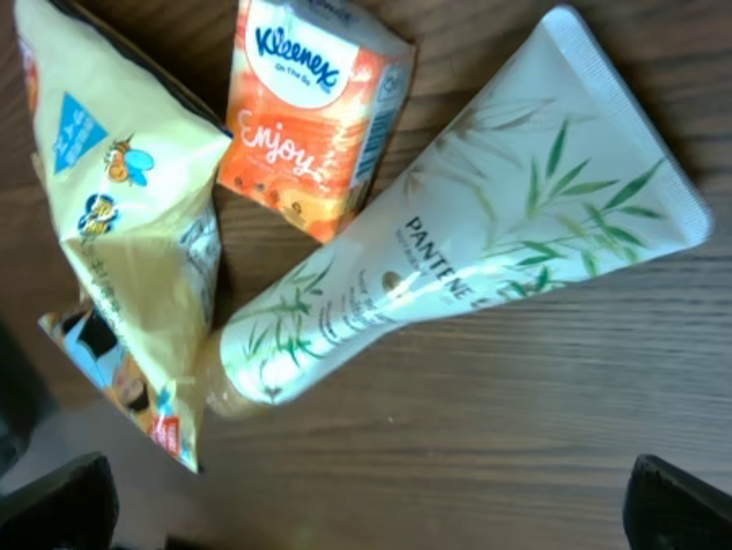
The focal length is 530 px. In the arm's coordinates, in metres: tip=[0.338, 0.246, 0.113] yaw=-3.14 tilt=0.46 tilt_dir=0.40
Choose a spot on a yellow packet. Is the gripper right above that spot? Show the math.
Yellow packet: pixel (132, 137)
Where the gripper would land: (486, 264)
Gap right in the picture ≈ -0.122 m
Gap up in the picture ≈ 0.023 m
Picture right, in the arm's axes = (cos(yaw), sin(yaw)) = (cos(-3.14), sin(-3.14)) = (-1.000, -0.002)
Picture up, in the arm's axes = (-sin(yaw), cos(yaw)) = (0.002, -1.000)
Move = gap right · picture right + gap up · picture up = -0.122 · (-1.000, -0.002) + 0.023 · (0.002, -1.000) = (0.122, -0.023) m
New position = tip + move = (0.338, 0.246) + (0.122, -0.023) = (0.460, 0.223) m
Length of the move = √(0.122² + (-0.023)²) = 0.124 m
Lined up (within 0.02 m)? 0.124 ≥ 0.02, so no
